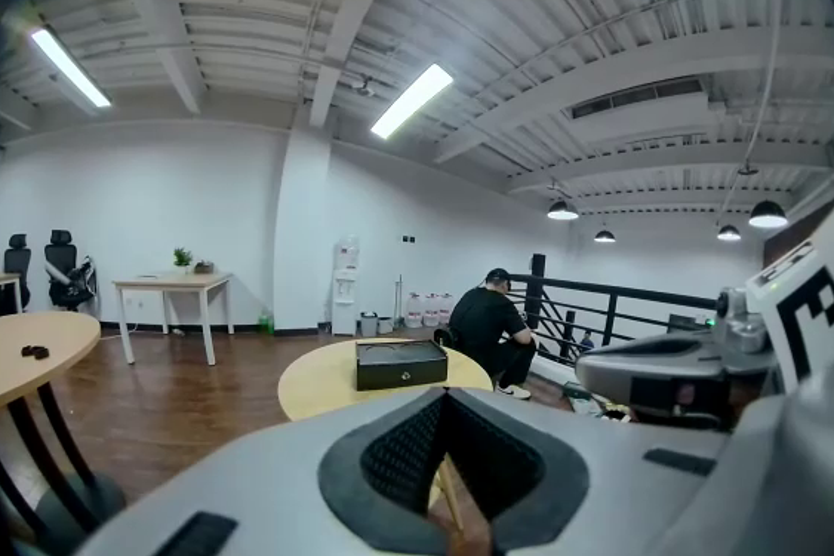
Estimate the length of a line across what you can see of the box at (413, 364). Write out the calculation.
Real span ≈ 23.2 cm
Endpoints: (356, 367), (447, 363)
Span in the image = sqrt((447 - 356)^2 + (367 - 363)^2) = 91 px
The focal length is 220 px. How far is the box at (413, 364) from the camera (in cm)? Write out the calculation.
Depth = focal length * real span / span in the image = 220 * 23.2 / 91 = 56.1 cm
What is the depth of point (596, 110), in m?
1.674
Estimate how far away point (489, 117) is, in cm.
234.0
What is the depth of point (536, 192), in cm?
512.9
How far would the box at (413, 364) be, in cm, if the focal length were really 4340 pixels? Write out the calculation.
Depth = focal length * real span / span in the image = 4340 * 23.2 / 91 = 1106.5 cm
